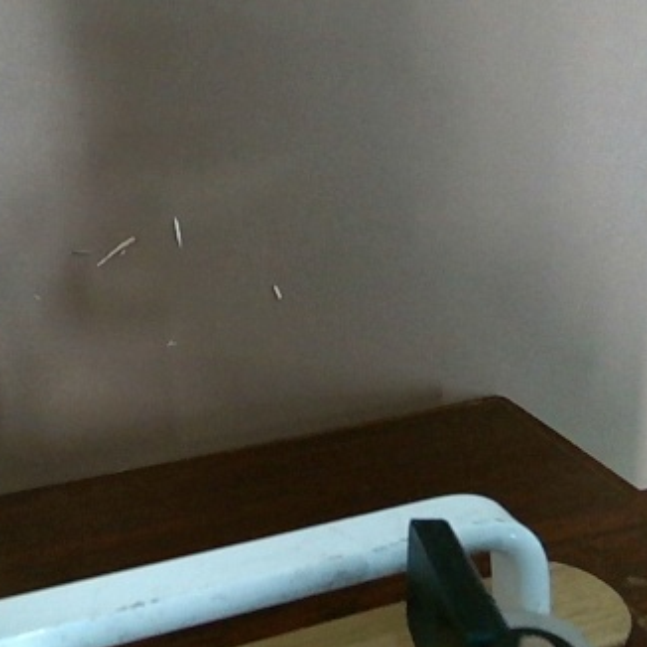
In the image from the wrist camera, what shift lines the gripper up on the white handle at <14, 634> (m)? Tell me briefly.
0.030 meters left and 0.009 meters down.

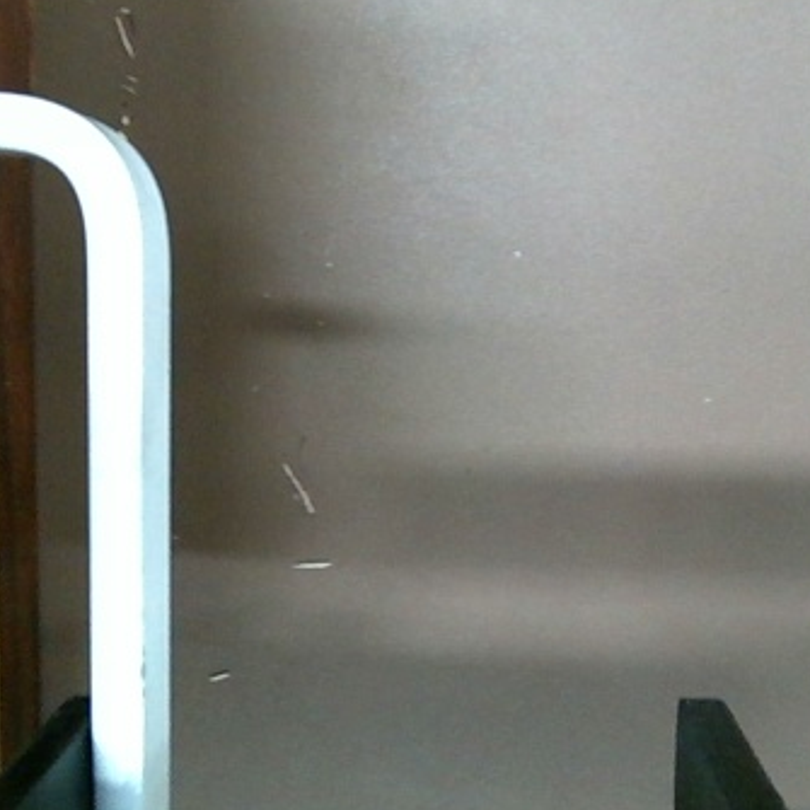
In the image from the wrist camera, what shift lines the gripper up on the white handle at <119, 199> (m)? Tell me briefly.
0.035 meters left and 0.088 meters up.

